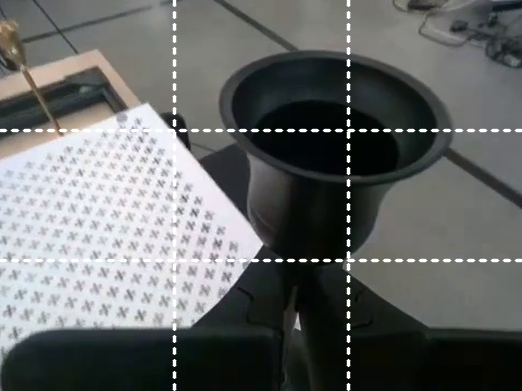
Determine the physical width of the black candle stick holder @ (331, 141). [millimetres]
~41mm
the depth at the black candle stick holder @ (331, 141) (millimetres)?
~93mm
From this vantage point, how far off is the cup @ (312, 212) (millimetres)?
~70mm
